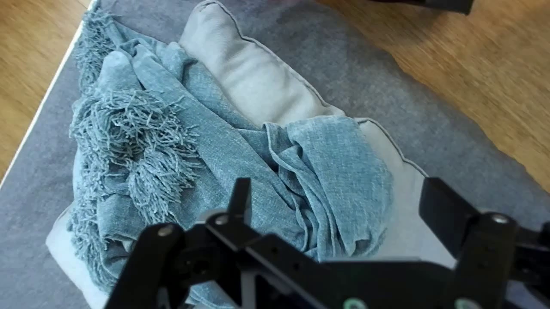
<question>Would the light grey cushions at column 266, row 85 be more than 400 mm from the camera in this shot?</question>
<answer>yes</answer>
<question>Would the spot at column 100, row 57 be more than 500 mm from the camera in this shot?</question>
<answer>yes</answer>
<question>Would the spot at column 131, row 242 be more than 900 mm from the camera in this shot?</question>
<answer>no</answer>
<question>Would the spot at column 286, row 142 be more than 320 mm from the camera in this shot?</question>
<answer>yes</answer>
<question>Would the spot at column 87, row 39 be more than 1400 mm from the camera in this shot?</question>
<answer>no</answer>
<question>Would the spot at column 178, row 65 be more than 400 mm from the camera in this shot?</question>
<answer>yes</answer>
